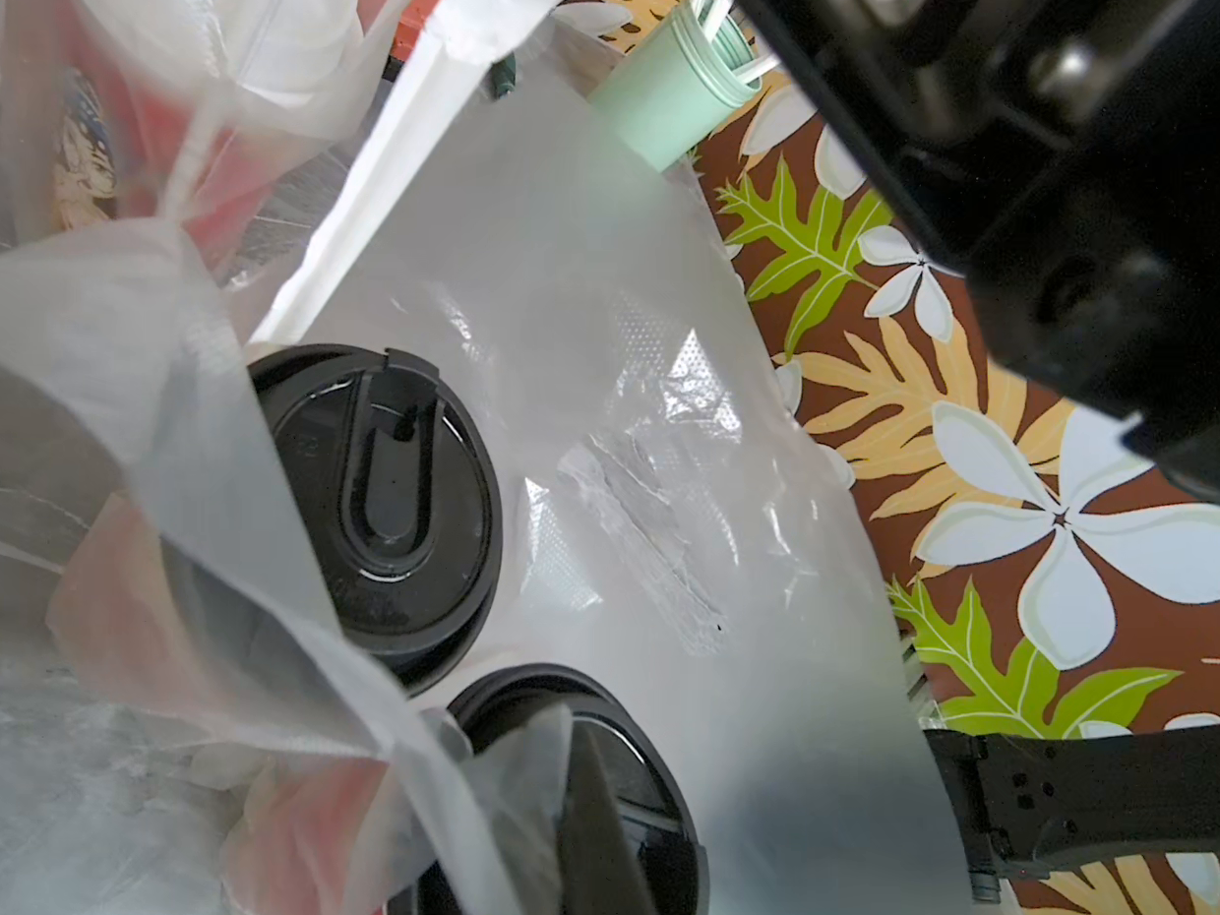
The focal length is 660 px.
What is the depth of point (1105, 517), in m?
0.62
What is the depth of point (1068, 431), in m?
0.63
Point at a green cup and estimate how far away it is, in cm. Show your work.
Pixel: (669, 92)
Endpoints: (642, 44), (720, 123)
Size in pixels = sqrt((720 - 642)^2 + (123 - 44)^2) = 111 px
Physical size: about 9.8 cm
Depth = focal length * physical size / size in pixels = 660 * 9.8 / 111 = 58.3 cm
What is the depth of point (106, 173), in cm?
22.3
